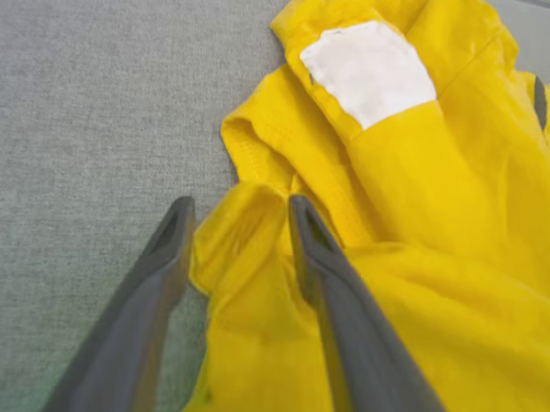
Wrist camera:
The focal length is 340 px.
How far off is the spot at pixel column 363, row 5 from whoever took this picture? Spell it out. Seventeen centimetres.
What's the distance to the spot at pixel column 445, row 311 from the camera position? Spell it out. Twelve centimetres.
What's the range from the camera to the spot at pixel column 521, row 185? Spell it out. Sixteen centimetres.
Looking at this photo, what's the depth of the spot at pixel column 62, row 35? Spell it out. Fourteen centimetres.
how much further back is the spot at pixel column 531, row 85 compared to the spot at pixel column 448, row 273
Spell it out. Eight centimetres.
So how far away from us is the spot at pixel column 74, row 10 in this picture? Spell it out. Fourteen centimetres.
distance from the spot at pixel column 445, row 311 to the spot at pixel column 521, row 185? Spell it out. Eight centimetres.
